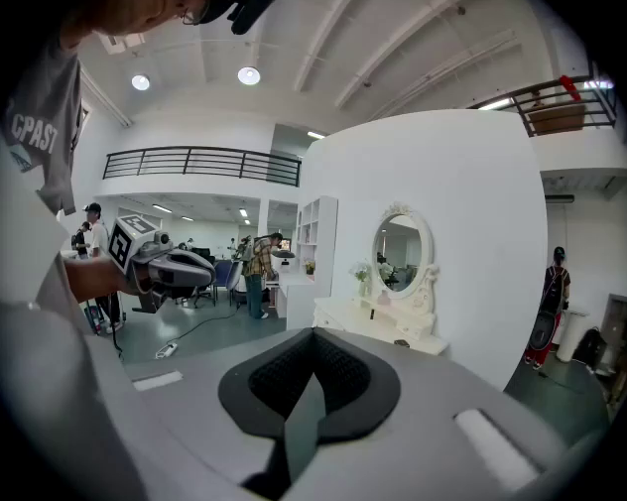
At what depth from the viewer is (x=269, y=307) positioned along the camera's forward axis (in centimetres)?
275.2

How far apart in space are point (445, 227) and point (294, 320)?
6.109ft

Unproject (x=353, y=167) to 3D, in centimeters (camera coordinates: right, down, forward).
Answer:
(47.8, -99.7, 161.6)

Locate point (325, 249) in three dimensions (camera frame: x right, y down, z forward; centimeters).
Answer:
(16.2, -1.2, 194.1)

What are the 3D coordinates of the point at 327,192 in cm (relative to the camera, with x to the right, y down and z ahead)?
(22.6, -91.0, 226.1)

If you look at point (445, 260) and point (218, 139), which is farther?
point (218, 139)

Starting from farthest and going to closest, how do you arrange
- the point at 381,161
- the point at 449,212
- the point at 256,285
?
the point at 256,285 > the point at 381,161 > the point at 449,212

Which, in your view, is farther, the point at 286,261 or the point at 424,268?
the point at 286,261

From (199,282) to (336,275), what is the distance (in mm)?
1762

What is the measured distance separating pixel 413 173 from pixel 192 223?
22.495 ft

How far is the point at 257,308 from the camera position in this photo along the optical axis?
2.251 meters

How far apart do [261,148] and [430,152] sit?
172.91 inches

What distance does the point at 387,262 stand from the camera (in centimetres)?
114.5

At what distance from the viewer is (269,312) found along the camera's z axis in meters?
2.532

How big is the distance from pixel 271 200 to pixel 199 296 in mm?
2791

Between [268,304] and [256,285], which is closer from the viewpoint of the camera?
[256,285]

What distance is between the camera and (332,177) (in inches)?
83.30

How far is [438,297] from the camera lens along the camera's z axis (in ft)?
2.308

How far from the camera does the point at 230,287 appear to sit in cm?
215.4

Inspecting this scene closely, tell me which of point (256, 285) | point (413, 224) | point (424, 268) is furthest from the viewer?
point (256, 285)

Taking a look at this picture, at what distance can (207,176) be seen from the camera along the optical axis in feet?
10.375

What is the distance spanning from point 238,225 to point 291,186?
297.8 cm

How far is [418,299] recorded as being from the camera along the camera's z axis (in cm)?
81.2
